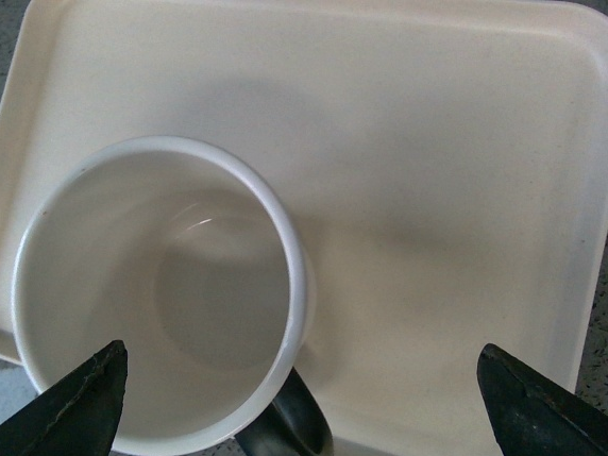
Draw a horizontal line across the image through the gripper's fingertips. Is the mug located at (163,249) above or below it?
In the image, the mug located at (163,249) is above the gripper's fingertips.
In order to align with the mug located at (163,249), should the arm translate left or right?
My answer: left.
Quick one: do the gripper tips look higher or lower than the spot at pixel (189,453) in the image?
The gripper tips are higher in the image.
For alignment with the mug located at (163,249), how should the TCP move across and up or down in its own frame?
You'd move 6.2 cm to the left and 3.4 cm down.
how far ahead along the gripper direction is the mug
Still 11.4 cm.
